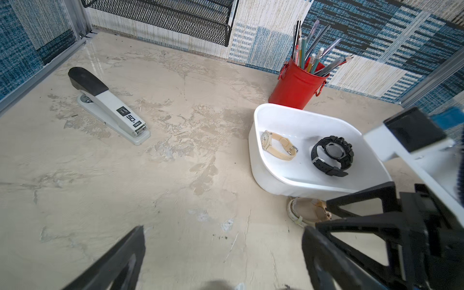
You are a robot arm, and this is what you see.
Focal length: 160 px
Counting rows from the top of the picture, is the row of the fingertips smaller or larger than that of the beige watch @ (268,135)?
larger
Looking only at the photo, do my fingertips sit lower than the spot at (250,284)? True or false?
false
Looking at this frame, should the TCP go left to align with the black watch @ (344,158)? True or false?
false
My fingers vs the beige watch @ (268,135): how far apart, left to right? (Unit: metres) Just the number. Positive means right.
0.089
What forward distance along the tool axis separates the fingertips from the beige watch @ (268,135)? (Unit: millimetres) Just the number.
235
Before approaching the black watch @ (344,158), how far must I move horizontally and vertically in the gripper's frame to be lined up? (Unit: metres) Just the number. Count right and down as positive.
[0.246, 0.093]
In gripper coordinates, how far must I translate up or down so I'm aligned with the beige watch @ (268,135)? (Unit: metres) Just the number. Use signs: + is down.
0.051
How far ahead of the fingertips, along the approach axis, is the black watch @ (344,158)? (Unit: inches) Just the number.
8.6
